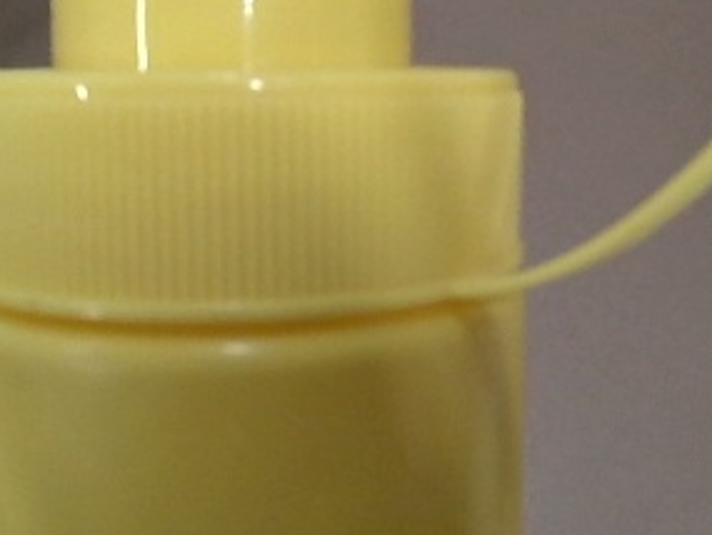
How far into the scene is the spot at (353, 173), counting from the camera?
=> About 7.7 cm
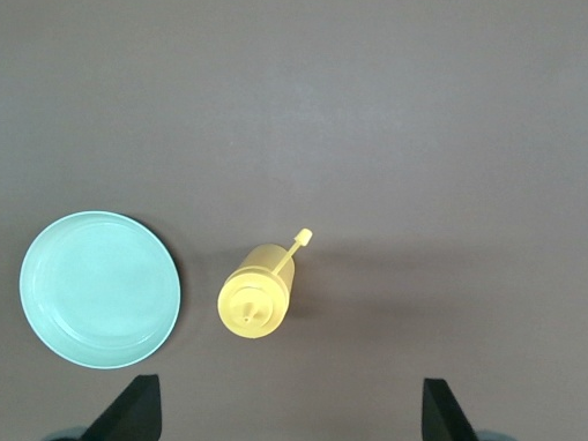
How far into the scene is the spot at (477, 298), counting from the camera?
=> About 54.8 cm
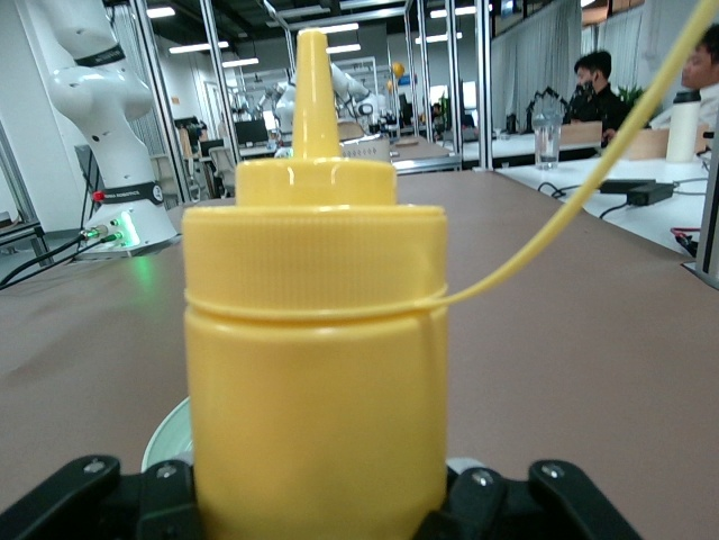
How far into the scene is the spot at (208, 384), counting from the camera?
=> About 8.7 cm
